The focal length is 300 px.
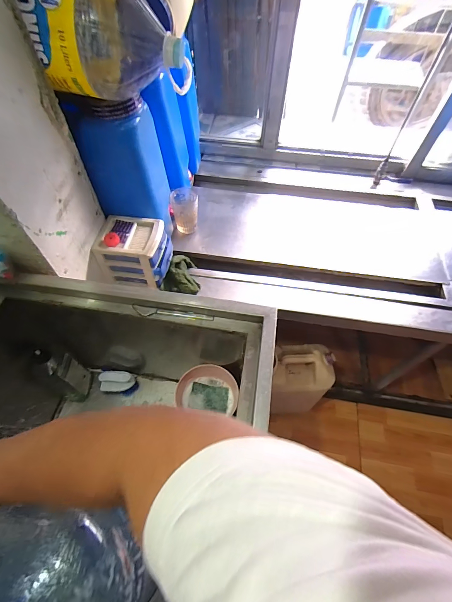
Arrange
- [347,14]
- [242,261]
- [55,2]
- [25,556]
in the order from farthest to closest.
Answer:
[347,14] → [242,261] → [55,2] → [25,556]

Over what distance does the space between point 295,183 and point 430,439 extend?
1.16 m

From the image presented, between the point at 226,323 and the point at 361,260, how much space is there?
644 millimetres

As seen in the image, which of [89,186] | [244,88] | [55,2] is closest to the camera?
[55,2]

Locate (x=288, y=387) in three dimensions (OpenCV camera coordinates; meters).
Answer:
(0.207, 0.287, 1.006)

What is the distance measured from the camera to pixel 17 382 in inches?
27.83

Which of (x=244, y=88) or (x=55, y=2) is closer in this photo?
(x=55, y=2)

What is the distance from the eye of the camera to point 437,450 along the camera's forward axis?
119.2cm

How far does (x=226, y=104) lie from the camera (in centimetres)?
143.6

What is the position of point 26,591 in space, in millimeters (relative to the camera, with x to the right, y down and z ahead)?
(-240, 351, 361)

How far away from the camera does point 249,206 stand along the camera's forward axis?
109.8 cm

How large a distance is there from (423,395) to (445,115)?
1.09 metres

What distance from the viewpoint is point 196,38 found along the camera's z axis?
1230 mm

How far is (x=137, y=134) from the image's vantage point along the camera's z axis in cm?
69.7

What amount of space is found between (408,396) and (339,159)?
3.415ft

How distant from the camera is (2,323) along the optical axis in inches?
24.76

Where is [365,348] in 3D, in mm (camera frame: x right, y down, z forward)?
(672, 226, 1464)

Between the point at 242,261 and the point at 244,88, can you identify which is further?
the point at 244,88

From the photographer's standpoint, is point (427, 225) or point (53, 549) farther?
point (427, 225)

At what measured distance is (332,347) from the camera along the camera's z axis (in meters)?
1.45

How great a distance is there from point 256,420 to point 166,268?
0.52 metres

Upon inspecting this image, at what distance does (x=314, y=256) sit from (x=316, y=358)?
1.117 ft

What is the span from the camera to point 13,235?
22.33 inches
